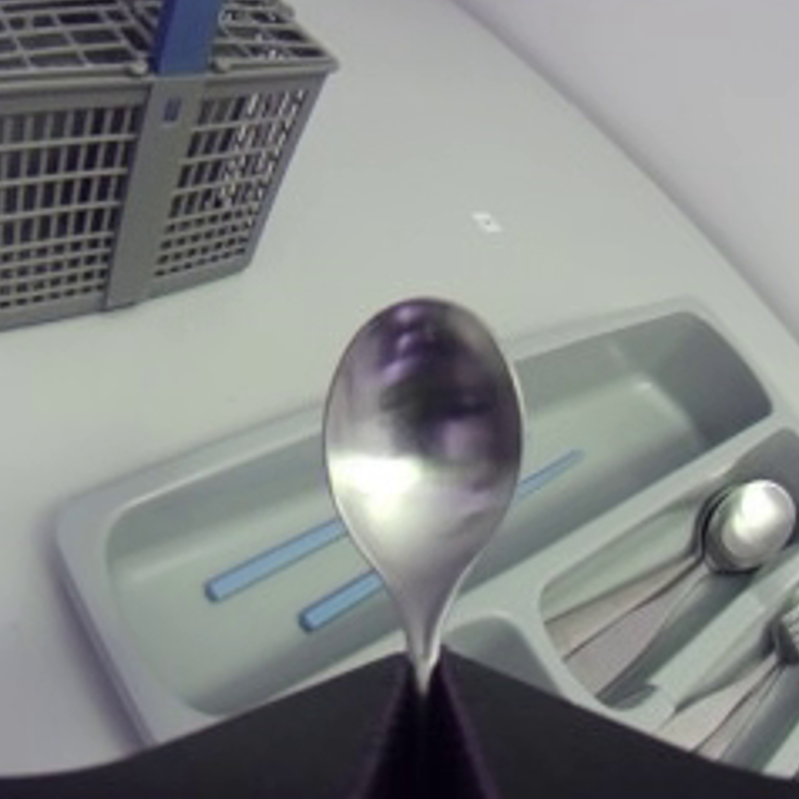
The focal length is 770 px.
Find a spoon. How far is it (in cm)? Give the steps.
Location: (424, 458)
Edge pixels: (334, 495), (515, 495)
Size in the image = 515 - 334 = 181 px
True size: about 2.4 cm
Depth = focal length * true size / size in the image = 770 * 2.4 / 181 = 10.2 cm
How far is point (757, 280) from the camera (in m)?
0.624
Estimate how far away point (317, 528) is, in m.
0.285
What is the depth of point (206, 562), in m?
0.259
